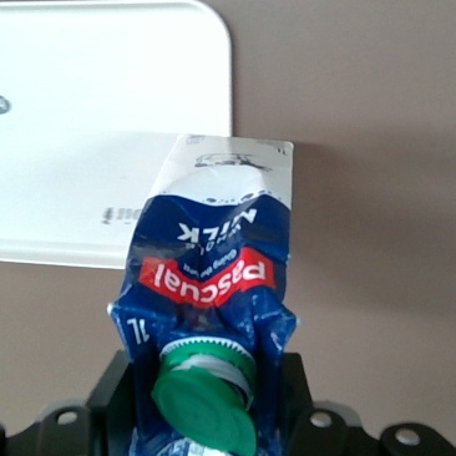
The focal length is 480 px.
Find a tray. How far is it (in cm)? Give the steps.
Location: (33, 116)
Endpoints: (43, 2), (48, 263)
Size in pixels = √((48 − 43)² + (263 − 2)²) = 261 px
Actual size ≈ 22.2 cm
Distance from the camera = focal length × actual size ÷ size in pixels = 480 × 22.2 ÷ 261 = 40.8 cm
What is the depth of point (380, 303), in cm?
41.4
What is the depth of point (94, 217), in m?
0.42
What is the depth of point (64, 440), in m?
0.11
